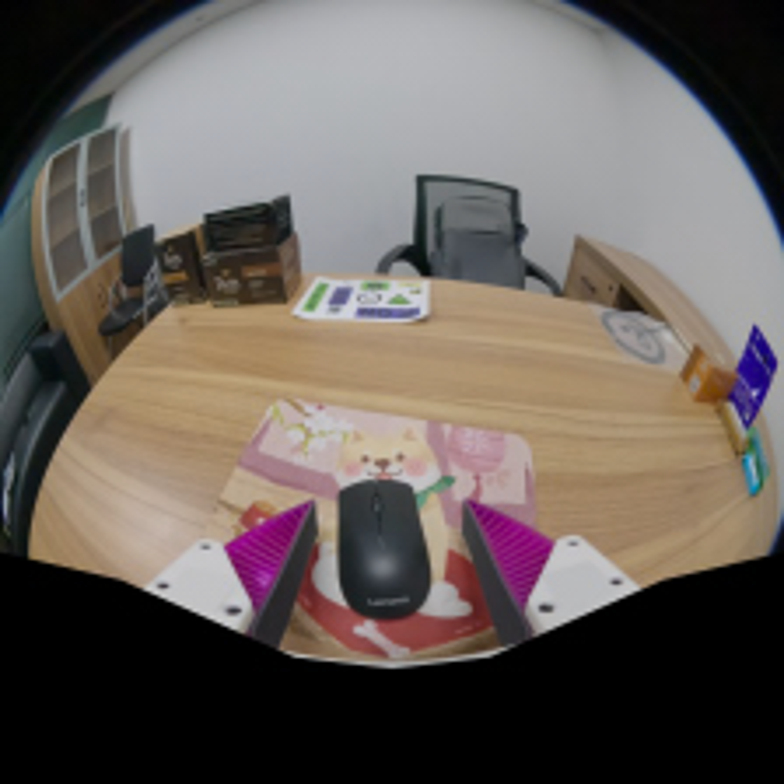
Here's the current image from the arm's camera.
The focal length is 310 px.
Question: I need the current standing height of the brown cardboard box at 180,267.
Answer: About 14.0 centimeters.

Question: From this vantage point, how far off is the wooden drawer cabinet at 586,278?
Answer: About 98.1 centimeters.

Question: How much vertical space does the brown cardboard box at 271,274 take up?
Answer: About 8.9 centimeters.

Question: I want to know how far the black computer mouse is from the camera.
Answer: About 17.6 centimeters.

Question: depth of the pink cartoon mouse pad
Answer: About 26.4 centimeters.

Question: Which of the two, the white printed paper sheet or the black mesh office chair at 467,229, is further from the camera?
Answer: The black mesh office chair.

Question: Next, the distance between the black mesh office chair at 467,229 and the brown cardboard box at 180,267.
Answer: About 89.9 centimeters.

